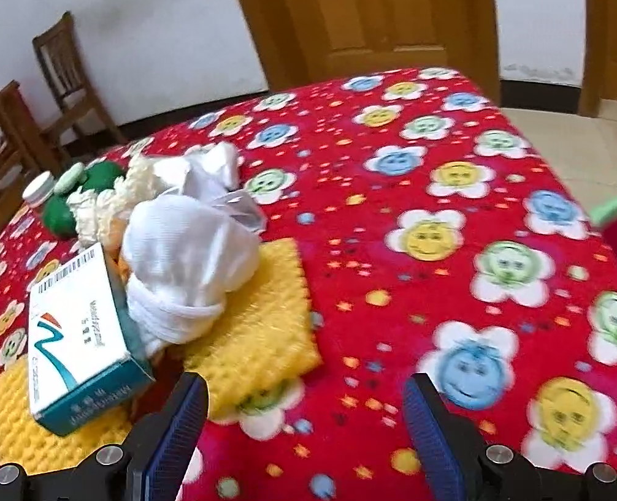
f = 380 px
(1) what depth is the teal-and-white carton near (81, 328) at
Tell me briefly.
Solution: The teal-and-white carton near (81, 328) appears at a camera distance of 12.7 centimeters.
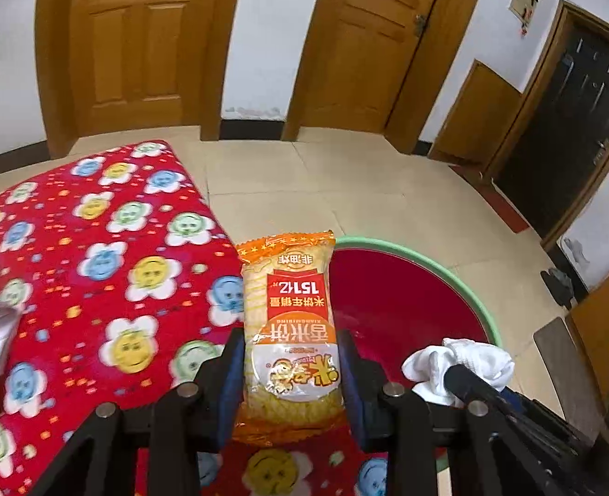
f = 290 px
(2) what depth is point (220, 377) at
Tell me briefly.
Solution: Point (220, 377) appears at a camera distance of 8.2 centimeters.
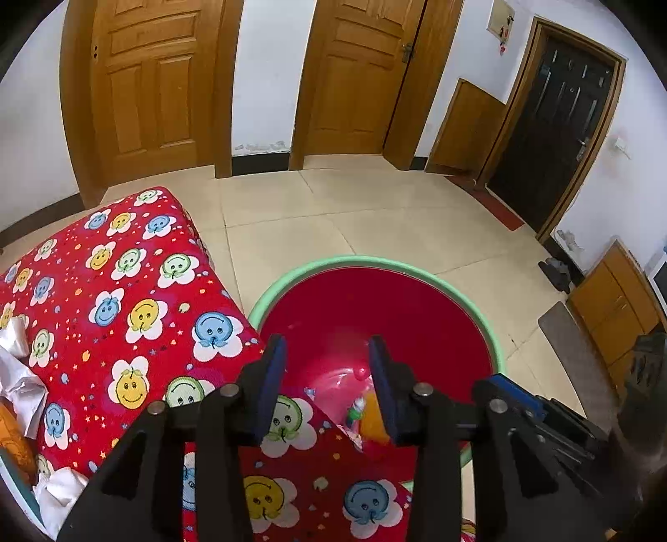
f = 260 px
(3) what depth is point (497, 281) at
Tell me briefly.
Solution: Point (497, 281) appears at a camera distance of 117.3 centimeters.
